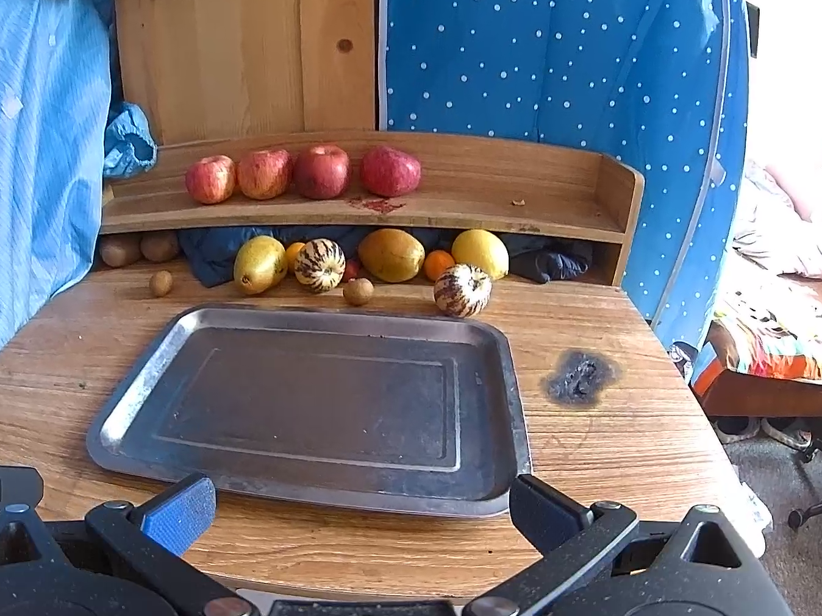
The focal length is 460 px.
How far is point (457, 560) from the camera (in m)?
0.234
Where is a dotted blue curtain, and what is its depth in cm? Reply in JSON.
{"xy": [558, 52], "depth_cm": 40.6}
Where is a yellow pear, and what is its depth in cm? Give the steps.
Position in the image: (260, 264)
Endpoints: (233, 265), (286, 265)
Apparent span = 286 - 233 = 53 px
Actual span ≈ 5.4 cm
Distance = focal length · actual span / apparent span = 460 · 5.4 / 53 = 46.9 cm
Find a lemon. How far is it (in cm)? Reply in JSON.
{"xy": [479, 253], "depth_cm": 45.1}
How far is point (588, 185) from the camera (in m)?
0.504
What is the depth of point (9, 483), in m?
0.140
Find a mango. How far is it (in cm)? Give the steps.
Position in the image: (392, 254)
Endpoints: (358, 255), (425, 255)
Apparent span = 425 - 358 = 67 px
Actual span ≈ 7.1 cm
Distance = focal length · actual span / apparent span = 460 · 7.1 / 67 = 48.7 cm
